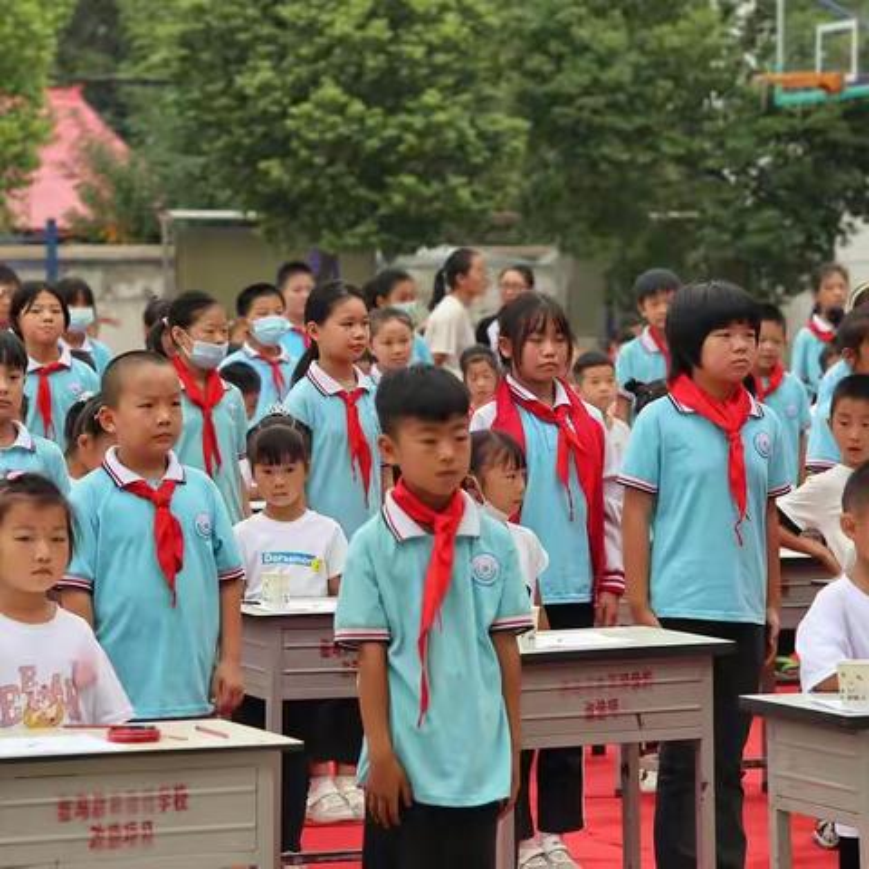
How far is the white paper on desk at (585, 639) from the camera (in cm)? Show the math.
Opposite edges: (523, 643), (632, 638)
Real size ≈ 30.2 cm
Apparent size = √((632 − 523)² + (643 − 638)²) = 109 px
Focal length ≈ 3450 px
Depth = focal length × real size ÷ apparent size = 3450 × 30.2 ÷ 109 = 955.9 cm
